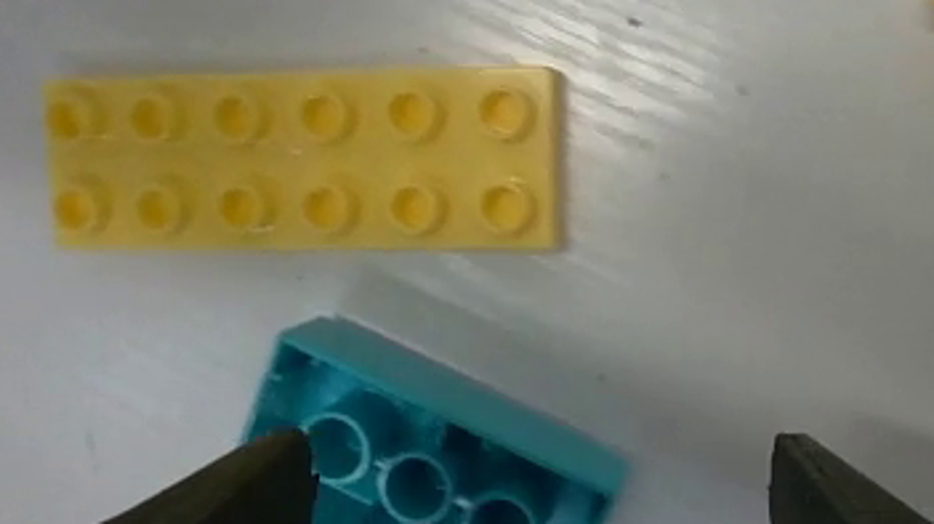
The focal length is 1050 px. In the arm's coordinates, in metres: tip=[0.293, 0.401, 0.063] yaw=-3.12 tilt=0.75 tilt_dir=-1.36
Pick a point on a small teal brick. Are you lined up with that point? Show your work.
Small teal brick: at (456, 488)
Spot straight below the gripper: (591, 393)
Offset right in the image ≈ -0.019 m
Offset up in the image ≈ -0.012 m
Image right, in the arm's axes = (cos(yaw), sin(yaw)) = (cos(-3.12), sin(-3.12)) = (-1.000, -0.022)
Image up, in the arm's axes = (-sin(yaw), cos(yaw)) = (0.022, -1.000)
Move = offset right · image right + offset up · image up = -0.019 · (-1.000, -0.022) + (-0.012) · (0.022, -1.000) = (0.019, 0.012) m
New position = tip + move = (0.293, 0.401) + (0.019, 0.012) = (0.312, 0.413) m
Length of the move = √(0.019² + 0.012²) = 0.022 m
Lined up (within 0.02 m)? 0.022 ≥ 0.02, so no
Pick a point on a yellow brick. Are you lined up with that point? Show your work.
Yellow brick: at (421, 158)
Spot straight below the gripper: (591, 393)
Offset right in the image ≈ -0.028 m
Offset up in the image ≈ 0.044 m
Image right, in the arm's axes = (cos(yaw), sin(yaw)) = (cos(-3.12), sin(-3.12)) = (-1.000, -0.022)
Image up, in the arm's axes = (-sin(yaw), cos(yaw)) = (0.022, -1.000)
Move = offset right · image right + offset up · image up = -0.028 · (-1.000, -0.022) + 0.044 · (0.022, -1.000) = (0.029, -0.043) m
New position = tip + move = (0.293, 0.401) + (0.029, -0.043) = (0.322, 0.358) m
Length of the move = √(0.029² + (-0.043)²) = 0.052 m
Lined up (within 0.02 m)? 0.052 ≥ 0.02, so no
